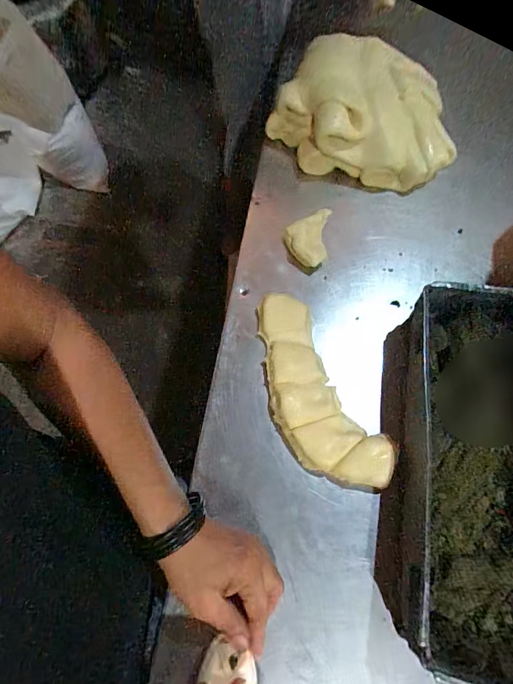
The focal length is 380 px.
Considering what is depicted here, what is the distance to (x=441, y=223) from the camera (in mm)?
533

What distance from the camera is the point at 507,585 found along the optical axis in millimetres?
332

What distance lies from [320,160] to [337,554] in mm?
502

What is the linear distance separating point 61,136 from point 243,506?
1603mm

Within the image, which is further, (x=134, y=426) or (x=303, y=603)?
(x=303, y=603)

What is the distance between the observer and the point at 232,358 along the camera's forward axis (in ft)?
1.50

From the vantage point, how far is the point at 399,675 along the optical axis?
336 mm

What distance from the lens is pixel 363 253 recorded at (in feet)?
1.66

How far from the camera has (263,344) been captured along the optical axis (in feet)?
1.52

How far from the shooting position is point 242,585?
30.9 centimetres

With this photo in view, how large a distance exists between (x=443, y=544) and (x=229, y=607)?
0.20 metres

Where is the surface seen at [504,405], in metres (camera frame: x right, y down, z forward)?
(0.270, 0.069, 0.418)

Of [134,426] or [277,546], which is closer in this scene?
[134,426]

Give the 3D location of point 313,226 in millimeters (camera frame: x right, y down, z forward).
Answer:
(75, -152, 509)

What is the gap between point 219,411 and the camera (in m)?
0.43

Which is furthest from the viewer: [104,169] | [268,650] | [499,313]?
[104,169]

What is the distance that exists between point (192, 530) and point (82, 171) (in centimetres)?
163.5

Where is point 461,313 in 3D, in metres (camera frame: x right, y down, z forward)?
(0.226, -0.032, 0.424)

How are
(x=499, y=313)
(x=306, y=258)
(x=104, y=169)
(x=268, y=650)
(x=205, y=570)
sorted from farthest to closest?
(x=104, y=169) → (x=306, y=258) → (x=499, y=313) → (x=268, y=650) → (x=205, y=570)

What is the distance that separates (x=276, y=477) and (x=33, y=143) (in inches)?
68.45

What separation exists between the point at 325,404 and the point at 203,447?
5.51 inches

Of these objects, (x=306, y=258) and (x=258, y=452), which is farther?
(x=306, y=258)

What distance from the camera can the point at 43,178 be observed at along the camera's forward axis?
5.462 ft
